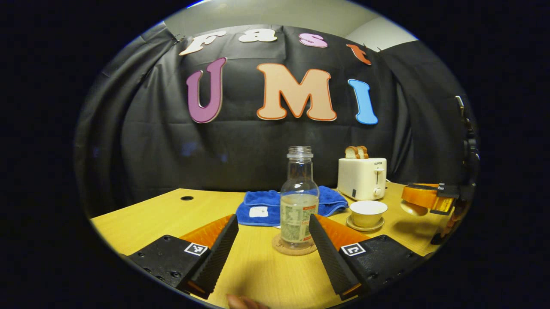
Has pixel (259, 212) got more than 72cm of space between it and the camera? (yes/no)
No

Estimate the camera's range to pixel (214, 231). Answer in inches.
3.8in

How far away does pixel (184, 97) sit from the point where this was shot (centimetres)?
49.0cm

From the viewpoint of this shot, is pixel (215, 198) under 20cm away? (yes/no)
No

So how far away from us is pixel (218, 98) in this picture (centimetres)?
47.6cm

